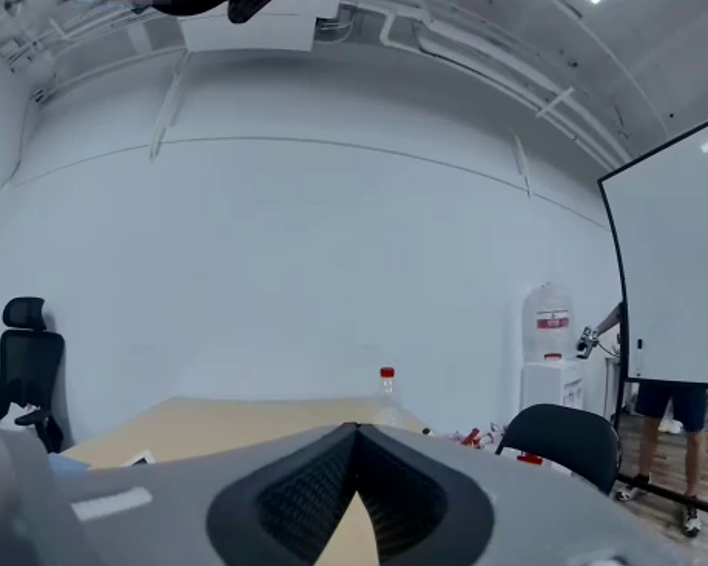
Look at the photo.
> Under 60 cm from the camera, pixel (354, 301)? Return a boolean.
False
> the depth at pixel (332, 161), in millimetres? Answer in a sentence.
Pixel (332, 161) is at a depth of 1168 mm.
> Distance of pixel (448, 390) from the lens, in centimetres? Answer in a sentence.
The distance between the lens and pixel (448, 390) is 104.2 cm.
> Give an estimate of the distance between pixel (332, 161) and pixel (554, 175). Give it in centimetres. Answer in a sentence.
Measured in 3D, the distance from pixel (332, 161) to pixel (554, 175) is 192.0 cm.
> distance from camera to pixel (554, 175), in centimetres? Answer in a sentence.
Pixel (554, 175) has a depth from the camera of 160.0 cm.
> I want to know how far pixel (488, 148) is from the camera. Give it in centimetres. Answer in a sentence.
Seen from the camera, pixel (488, 148) lies at a depth of 145.0 cm.
